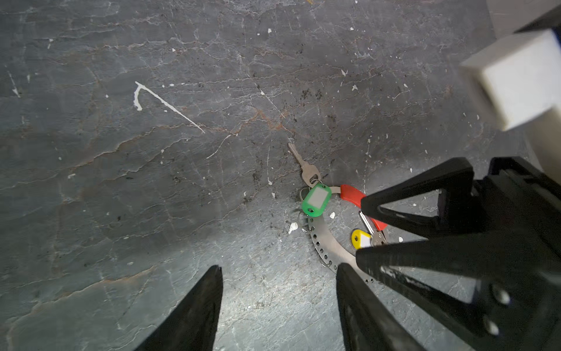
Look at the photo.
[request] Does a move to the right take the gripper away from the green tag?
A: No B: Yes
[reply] A
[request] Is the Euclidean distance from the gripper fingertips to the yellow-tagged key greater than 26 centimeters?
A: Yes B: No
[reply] B
